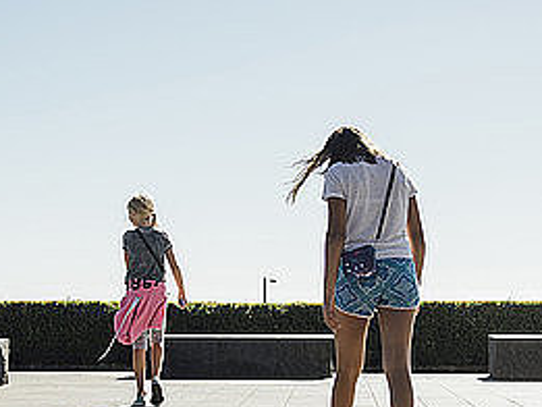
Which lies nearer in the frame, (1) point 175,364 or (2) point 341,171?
(2) point 341,171

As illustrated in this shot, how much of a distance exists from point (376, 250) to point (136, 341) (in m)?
5.11

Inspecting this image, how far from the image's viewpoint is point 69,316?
22140mm

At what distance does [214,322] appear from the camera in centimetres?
2236

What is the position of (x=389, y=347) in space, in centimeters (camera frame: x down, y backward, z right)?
(82, -744, 67)

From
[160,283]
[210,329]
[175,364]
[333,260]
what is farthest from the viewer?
[210,329]

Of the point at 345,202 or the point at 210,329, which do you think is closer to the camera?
the point at 345,202

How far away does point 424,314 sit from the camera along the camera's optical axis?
22437 millimetres

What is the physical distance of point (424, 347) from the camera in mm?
22241

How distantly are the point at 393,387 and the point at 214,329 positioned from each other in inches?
590

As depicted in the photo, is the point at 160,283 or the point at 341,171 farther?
the point at 160,283

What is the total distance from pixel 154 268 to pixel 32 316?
1060 cm

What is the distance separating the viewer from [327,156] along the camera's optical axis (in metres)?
7.72

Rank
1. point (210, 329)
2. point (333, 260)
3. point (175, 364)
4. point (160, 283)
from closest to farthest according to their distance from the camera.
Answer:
point (333, 260) < point (160, 283) < point (175, 364) < point (210, 329)

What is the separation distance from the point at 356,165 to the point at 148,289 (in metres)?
4.96

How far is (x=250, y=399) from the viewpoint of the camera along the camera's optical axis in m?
13.8

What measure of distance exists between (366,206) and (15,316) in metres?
15.7

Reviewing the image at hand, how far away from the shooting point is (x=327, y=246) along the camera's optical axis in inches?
292

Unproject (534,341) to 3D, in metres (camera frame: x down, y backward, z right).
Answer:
(1.92, -18.27, 3.63)

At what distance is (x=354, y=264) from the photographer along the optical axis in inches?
290

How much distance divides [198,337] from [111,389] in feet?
10.5

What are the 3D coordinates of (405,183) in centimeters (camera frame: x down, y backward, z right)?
(-11, -754, 77)

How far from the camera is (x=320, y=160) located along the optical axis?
7.72 m
